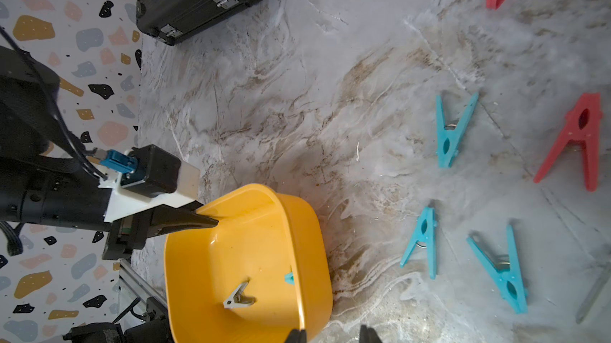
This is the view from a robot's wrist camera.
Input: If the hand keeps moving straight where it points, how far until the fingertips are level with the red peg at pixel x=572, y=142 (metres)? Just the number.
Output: 0.094
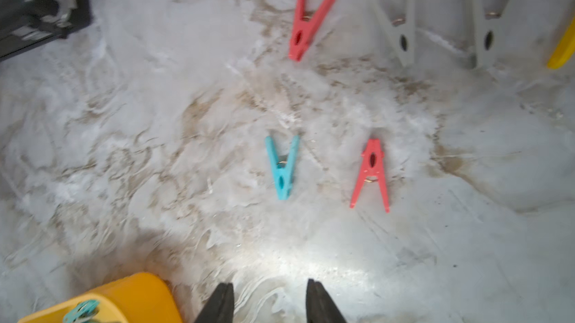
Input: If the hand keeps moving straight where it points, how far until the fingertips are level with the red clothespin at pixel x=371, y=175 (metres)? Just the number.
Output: 0.095
